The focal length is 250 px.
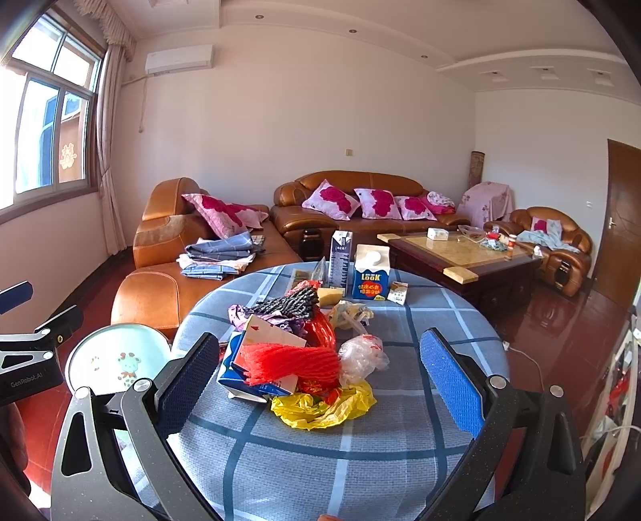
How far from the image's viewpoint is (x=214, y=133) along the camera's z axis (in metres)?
2.29

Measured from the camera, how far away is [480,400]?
0.195ft

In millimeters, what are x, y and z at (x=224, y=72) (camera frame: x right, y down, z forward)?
(-1056, -2167, 2042)

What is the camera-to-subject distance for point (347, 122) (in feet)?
9.01

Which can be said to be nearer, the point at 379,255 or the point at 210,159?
the point at 379,255

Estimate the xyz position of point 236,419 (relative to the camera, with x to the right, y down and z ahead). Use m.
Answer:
(-0.091, 0.174, 0.225)

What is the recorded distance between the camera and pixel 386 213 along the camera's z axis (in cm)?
252.2

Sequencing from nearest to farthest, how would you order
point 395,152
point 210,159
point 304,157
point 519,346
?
point 519,346, point 210,159, point 304,157, point 395,152

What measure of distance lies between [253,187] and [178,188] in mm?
1243

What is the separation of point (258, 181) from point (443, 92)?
336.9 centimetres

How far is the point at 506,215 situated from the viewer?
116.84 inches

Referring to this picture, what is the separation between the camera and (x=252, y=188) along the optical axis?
8.750ft

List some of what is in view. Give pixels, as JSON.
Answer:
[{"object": "red net", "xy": [289, 362]}]

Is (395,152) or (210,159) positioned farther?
(395,152)

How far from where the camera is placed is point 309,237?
206.2 cm

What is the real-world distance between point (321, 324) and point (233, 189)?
8.605 feet

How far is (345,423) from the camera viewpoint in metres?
0.23

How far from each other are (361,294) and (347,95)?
3058 mm
